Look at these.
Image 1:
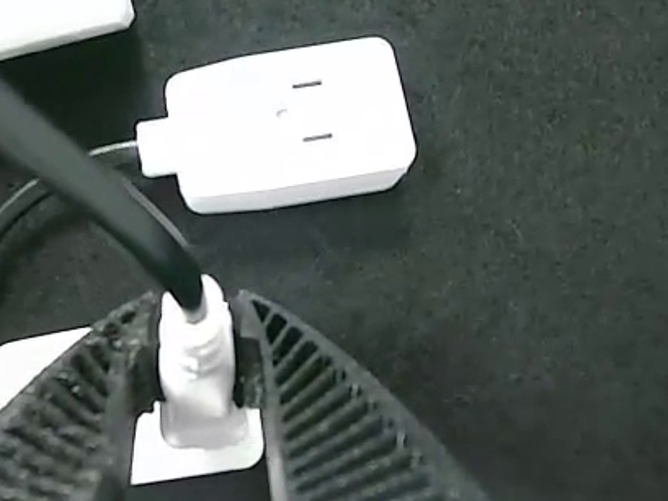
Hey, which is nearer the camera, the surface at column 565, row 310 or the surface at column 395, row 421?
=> The surface at column 395, row 421.
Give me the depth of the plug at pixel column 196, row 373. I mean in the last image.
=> 0.116 metres.
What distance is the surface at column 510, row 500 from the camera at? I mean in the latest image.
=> 0.157 metres.
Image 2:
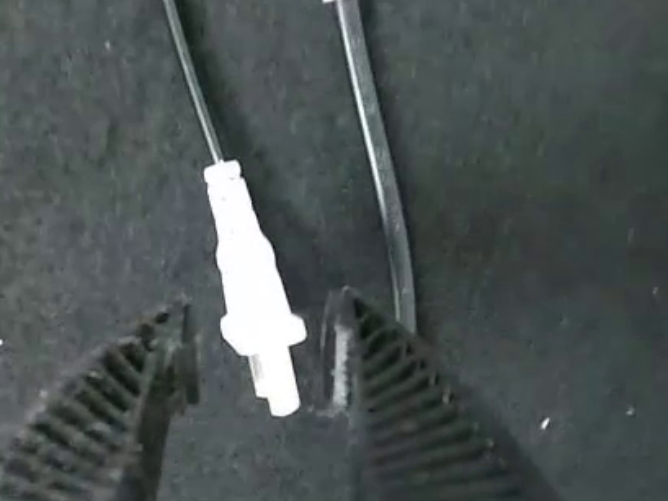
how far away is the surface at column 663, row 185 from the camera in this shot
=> 0.168 metres.
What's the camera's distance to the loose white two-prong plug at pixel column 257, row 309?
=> 0.149 metres.
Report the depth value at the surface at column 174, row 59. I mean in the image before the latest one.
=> 0.169 metres.
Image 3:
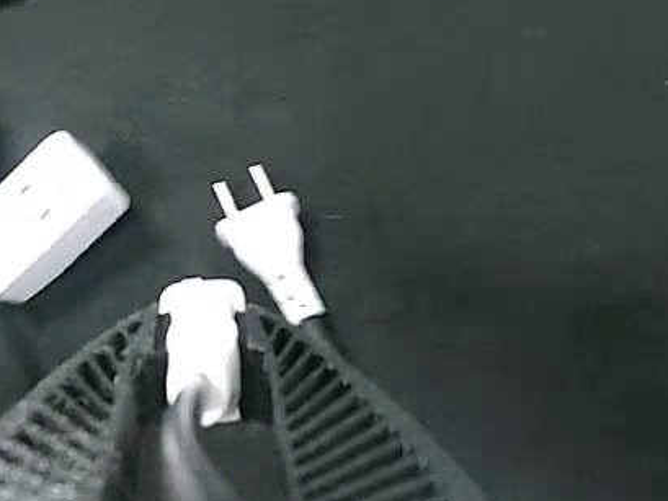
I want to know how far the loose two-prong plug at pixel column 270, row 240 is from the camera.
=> 0.219 metres.
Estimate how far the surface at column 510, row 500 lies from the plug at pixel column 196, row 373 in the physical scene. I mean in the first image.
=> 0.076 metres.
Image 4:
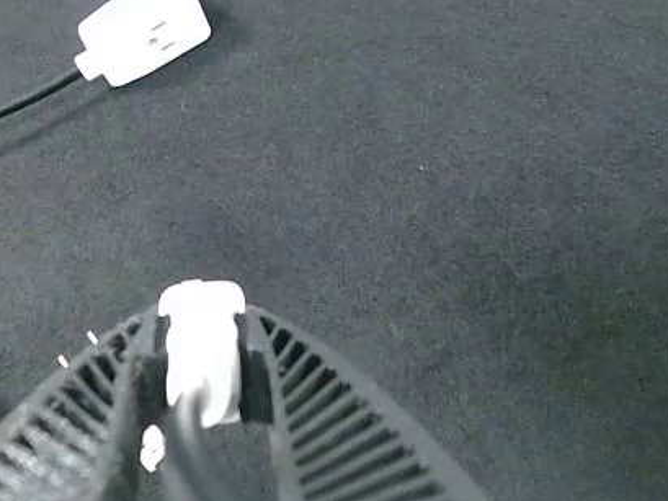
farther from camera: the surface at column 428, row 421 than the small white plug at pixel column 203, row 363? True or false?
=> True.
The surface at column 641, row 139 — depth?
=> 0.245 metres.
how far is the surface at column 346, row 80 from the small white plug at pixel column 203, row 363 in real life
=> 0.180 metres.
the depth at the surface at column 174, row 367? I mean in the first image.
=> 0.116 metres.
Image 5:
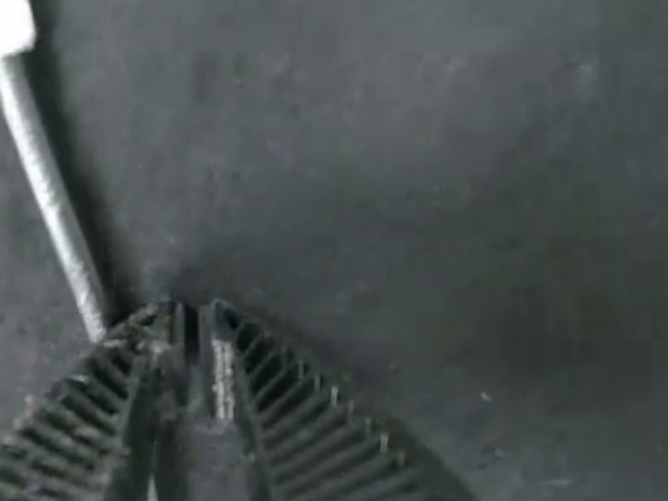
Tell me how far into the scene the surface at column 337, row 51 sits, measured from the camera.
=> 0.106 metres.
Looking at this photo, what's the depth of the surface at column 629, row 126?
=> 0.115 metres.
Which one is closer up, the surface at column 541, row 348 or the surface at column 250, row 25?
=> The surface at column 250, row 25.
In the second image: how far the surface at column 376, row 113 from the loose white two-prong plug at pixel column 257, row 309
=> 0.049 metres.
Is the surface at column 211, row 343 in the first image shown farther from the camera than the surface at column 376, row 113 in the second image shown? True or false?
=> False.
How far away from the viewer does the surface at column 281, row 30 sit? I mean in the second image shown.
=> 0.154 metres.
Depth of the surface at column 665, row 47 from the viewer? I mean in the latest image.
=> 0.111 metres.
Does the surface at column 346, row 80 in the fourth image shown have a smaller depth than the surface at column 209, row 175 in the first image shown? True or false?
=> False.
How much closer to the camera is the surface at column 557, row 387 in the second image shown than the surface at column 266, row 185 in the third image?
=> 0.055 metres.
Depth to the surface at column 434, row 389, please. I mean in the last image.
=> 0.128 metres.
